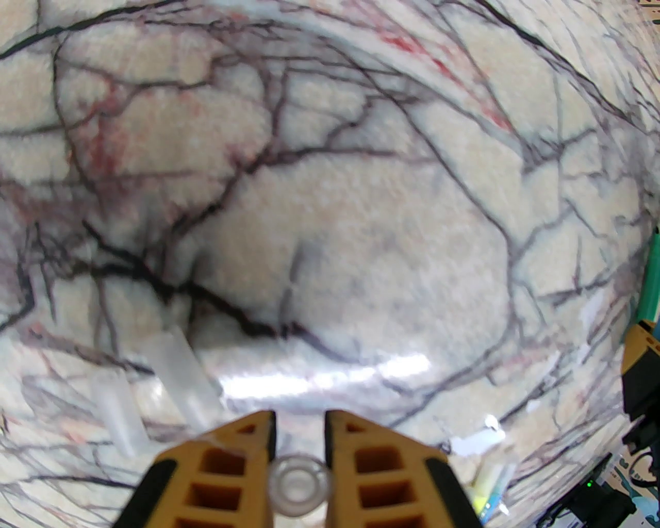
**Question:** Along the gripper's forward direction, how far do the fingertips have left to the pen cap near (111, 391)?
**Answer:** 1.5 centimeters along the approach axis.

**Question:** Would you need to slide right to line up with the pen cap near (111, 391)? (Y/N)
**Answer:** N

